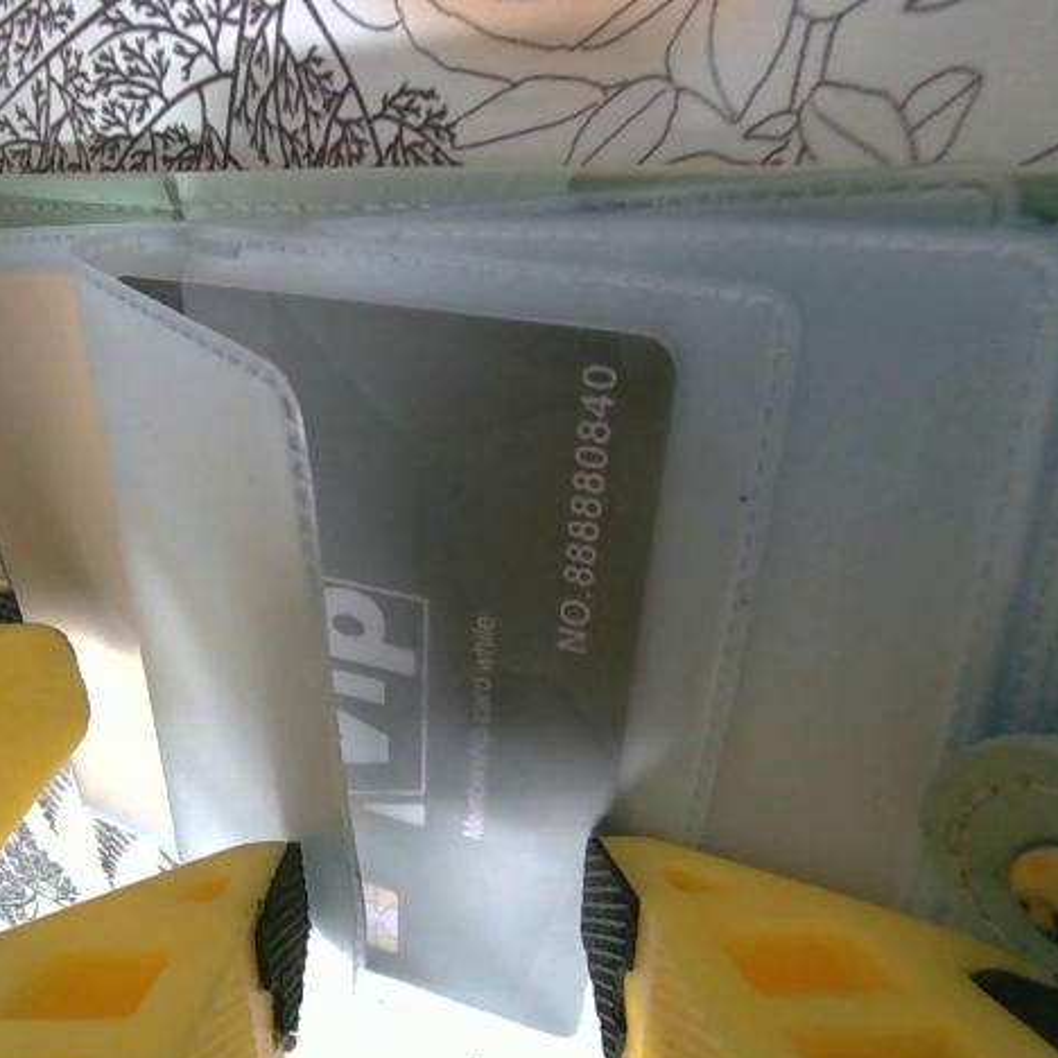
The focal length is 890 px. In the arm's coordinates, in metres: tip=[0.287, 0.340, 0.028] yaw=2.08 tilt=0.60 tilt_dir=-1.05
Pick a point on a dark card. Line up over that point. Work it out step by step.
Dark card: pixel (487, 611)
Spot straight below the gripper: (487, 831)
Error right in the image ≈ 0.000 m
Error up in the image ≈ 0.029 m
Image right, in the arm's axes = (cos(yaw), sin(yaw)) = (cos(2.08), sin(2.08)) = (-0.487, 0.873)
Image up, in the arm's axes = (-sin(yaw), cos(yaw)) = (-0.873, -0.487)
Move = error right × image right + error up × image up = 0.000 × (-0.487, 0.873) + 0.029 × (-0.873, -0.487) = (-0.025, -0.014) m
Target = tip + move = (0.287, 0.340) + (-0.025, -0.014) = (0.262, 0.326) m
Length of the move = √((-0.025)² + (-0.014)²) = 0.029 m
Lined up already (within 0.02 m)? 0.029 ≥ 0.02, so no
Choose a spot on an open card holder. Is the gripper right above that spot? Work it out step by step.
Open card holder: pixel (882, 521)
Spot straight below the gripper: (487, 831)
Error right in the image ≈ 0.033 m
Error up in the image ≈ 0.046 m
Image right, in the arm's axes = (cos(yaw), sin(yaw)) = (cos(2.08), sin(2.08)) = (-0.487, 0.873)
Image up, in the arm's axes = (-sin(yaw), cos(yaw)) = (-0.873, -0.487)
Move = error right × image right + error up × image up = 0.033 × (-0.487, 0.873) + 0.046 × (-0.873, -0.487) = (-0.056, 0.006) m
Target = tip + move = (0.287, 0.340) + (-0.056, 0.006) = (0.231, 0.346) m
Length of the move = √((-0.056)² + 0.006²) = 0.056 m
Lined up (within 0.02 m)? 0.056 ≥ 0.02, so no
